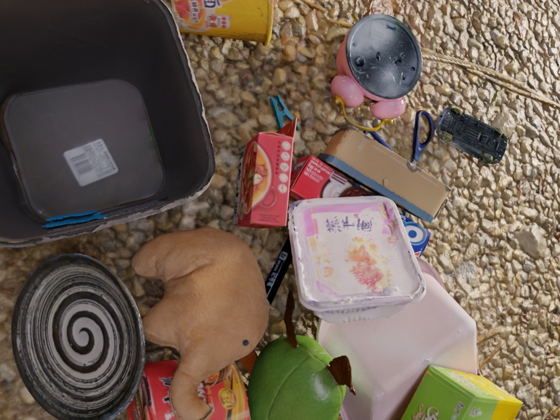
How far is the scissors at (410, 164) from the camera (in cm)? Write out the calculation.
Edges: (367, 131), (432, 220)
Actual span parallel to the image plane ≈ 16.3 cm
Span in the image = √((432 - 367)² + (220 - 131)²) = 110 px
Focal length ≈ 540 px
Distance from the camera = focal length · actual span / span in the image = 540 · 16.3 / 110 = 80.0 cm
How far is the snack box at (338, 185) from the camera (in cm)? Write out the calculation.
Edges: (291, 173), (430, 236)
Actual span parallel to the image plane ≈ 20.7 cm
Span in the image = √((430 - 291)² + (236 - 173)²) = 153 px
Distance from the camera = focal length · actual span / span in the image = 540 · 20.7 / 153 = 73.1 cm
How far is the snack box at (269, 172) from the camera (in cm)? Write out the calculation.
Edges: (295, 117), (284, 226)
Actual span parallel to the image plane ≈ 13.2 cm
Span in the image = √((295 - 284)² + (226 - 117)²) = 110 px
Distance from the camera = focal length · actual span / span in the image = 540 · 13.2 / 110 = 64.8 cm
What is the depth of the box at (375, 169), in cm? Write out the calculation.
Edges: (330, 138), (442, 205)
Actual span parallel to the image plane ≈ 17.4 cm
Span in the image = √((442 - 330)² + (205 - 138)²) = 131 px
Distance from the camera = focal length · actual span / span in the image = 540 · 17.4 / 131 = 71.7 cm
